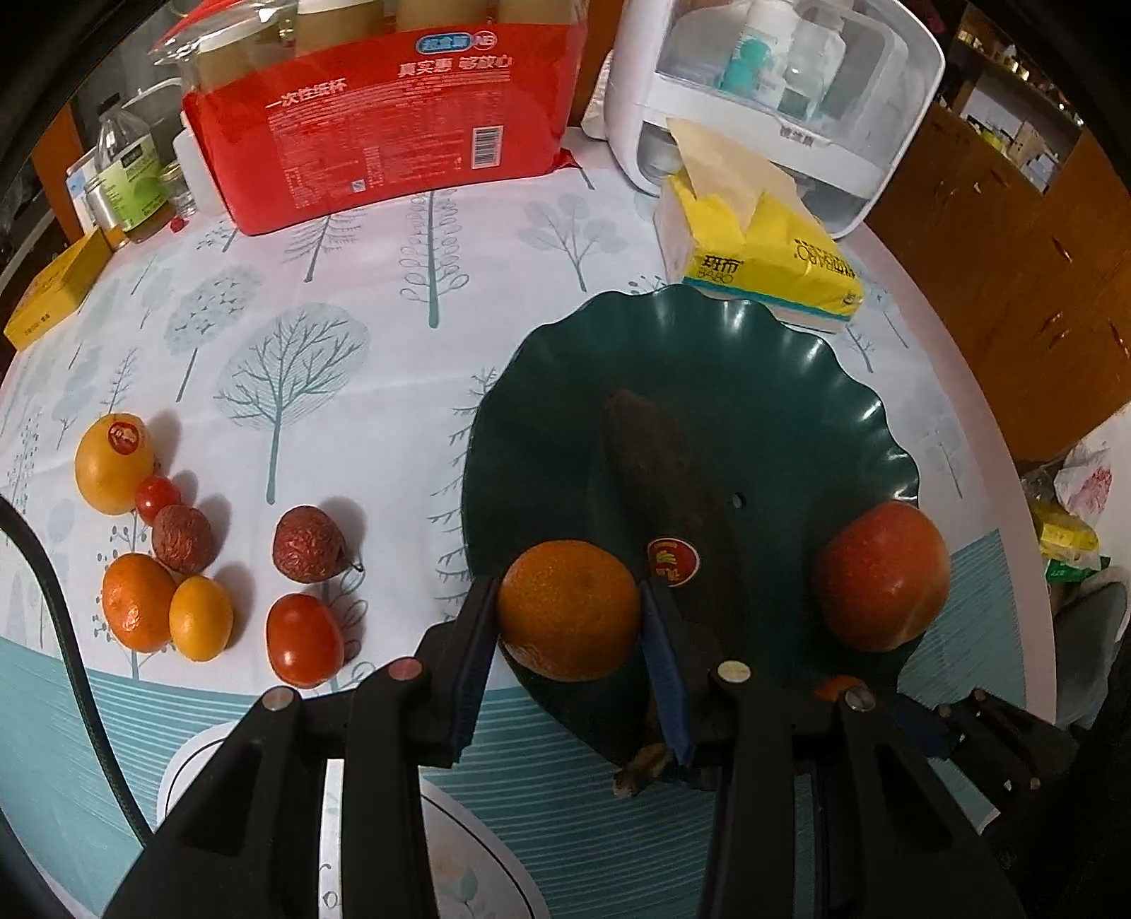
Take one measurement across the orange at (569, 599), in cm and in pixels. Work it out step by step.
Physical size ~ 3.7 cm
Endpoints: (569, 540), (569, 681)
Size in the image = 681 - 540 = 141 px
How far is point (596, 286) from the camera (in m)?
0.247
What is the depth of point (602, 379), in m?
0.202
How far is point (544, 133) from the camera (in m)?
0.262
